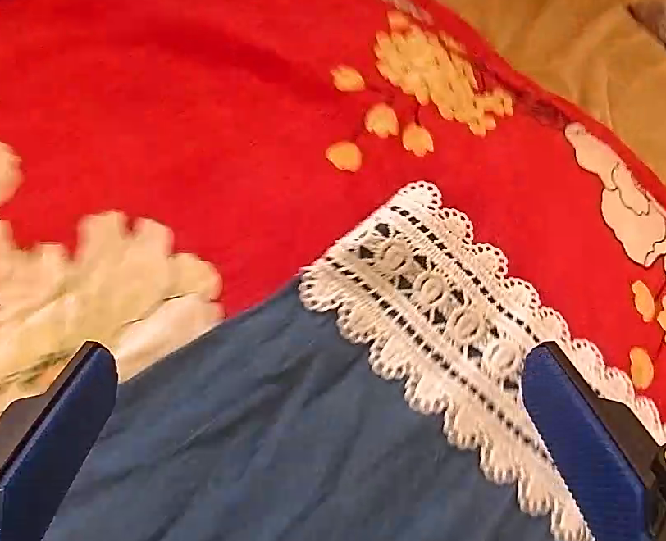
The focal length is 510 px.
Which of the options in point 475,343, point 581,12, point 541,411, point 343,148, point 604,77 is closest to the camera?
point 541,411

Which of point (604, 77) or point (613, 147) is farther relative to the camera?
point (604, 77)

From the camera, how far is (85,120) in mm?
240

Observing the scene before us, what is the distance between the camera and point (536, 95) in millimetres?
280

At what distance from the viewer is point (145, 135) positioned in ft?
0.784

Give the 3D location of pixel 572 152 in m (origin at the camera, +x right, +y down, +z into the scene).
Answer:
(0.131, -0.061, 0.248)

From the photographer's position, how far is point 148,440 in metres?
0.163

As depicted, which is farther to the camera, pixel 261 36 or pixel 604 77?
pixel 604 77

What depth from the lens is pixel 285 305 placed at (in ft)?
0.629

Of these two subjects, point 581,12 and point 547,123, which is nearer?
point 547,123

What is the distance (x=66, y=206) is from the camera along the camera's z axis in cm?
21.7

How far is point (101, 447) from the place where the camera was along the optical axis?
160 mm

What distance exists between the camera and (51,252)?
0.676 feet

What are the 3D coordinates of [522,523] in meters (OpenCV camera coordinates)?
(0.067, 0.091, 0.154)

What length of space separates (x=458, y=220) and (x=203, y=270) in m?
0.107

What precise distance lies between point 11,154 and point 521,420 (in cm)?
27.2

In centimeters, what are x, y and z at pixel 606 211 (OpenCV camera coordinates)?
(13.9, -2.7, 22.8)

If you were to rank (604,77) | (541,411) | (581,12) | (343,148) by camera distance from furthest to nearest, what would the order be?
(581,12) → (604,77) → (343,148) → (541,411)

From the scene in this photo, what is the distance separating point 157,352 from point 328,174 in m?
0.112

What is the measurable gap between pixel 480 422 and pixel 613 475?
0.097 metres

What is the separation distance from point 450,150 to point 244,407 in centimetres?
15.6

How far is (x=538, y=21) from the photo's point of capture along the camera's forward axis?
326 mm

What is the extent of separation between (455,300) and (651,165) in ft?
0.620
